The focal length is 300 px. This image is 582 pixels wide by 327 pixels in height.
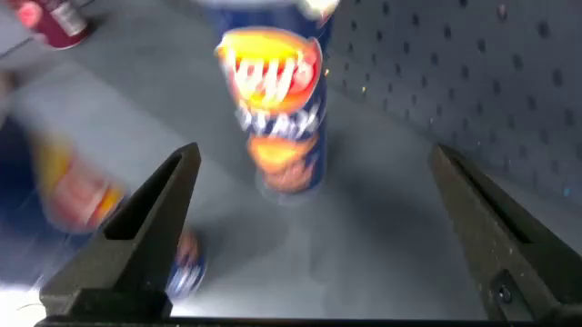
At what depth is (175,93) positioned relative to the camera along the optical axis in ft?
1.171

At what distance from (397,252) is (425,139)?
12.5cm

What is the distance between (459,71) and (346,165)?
12.6cm

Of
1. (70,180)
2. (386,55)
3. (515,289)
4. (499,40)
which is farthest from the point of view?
(386,55)

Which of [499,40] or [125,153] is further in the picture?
[125,153]

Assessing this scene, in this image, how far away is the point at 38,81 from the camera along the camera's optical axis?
0.378 meters

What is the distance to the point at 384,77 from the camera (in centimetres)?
29.2

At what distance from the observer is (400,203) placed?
0.275 m

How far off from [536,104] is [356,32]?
15.5 centimetres

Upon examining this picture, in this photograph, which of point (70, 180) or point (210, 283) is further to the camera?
point (210, 283)

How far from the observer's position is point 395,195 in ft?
0.915

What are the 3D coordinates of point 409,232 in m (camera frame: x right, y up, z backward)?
(0.107, -0.061, -0.261)

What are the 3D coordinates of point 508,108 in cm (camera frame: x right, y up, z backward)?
(18.0, 4.5, -24.1)

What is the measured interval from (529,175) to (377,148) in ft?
0.448

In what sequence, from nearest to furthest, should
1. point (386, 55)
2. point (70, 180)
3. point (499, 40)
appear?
point (70, 180) < point (499, 40) < point (386, 55)

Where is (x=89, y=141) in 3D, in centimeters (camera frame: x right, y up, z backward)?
(-21.8, 2.5, -32.7)

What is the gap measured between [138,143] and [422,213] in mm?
296

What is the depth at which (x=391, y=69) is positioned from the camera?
0.281 m

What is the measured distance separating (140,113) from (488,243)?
35.5 cm

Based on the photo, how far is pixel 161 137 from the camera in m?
0.325

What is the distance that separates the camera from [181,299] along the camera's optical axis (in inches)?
9.48

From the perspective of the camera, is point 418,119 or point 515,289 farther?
point 418,119

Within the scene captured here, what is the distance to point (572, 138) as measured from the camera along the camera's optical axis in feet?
0.742
